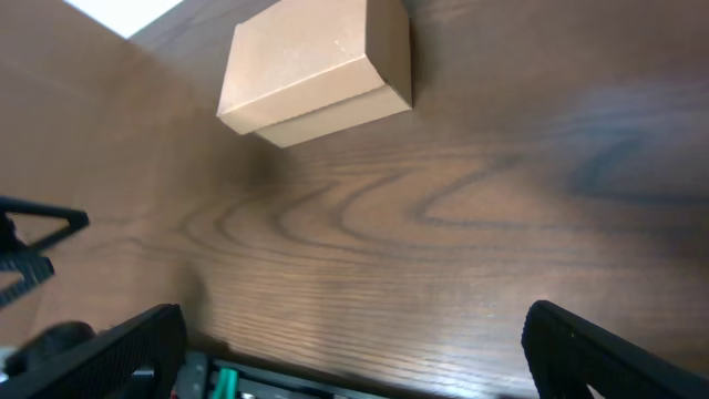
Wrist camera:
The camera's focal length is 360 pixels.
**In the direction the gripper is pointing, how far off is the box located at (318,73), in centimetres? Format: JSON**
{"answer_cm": 27.8}

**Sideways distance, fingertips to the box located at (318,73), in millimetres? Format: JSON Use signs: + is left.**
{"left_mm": 32}

